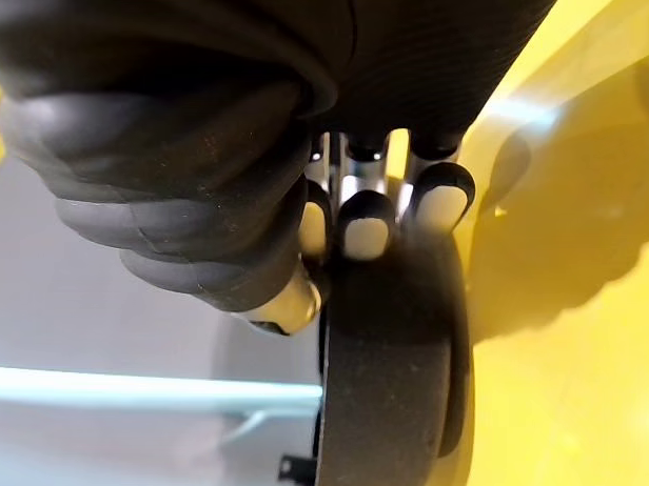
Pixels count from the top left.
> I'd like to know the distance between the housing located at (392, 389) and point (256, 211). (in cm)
approx 8.5 centimeters
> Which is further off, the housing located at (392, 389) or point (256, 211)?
The housing located at (392, 389) is further.
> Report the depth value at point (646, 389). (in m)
Maybe 0.098 meters.
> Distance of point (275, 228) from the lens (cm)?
Depth: 7.2 centimeters.
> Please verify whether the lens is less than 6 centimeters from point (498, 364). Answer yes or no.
No
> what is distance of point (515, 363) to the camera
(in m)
I'd say 0.140 meters.
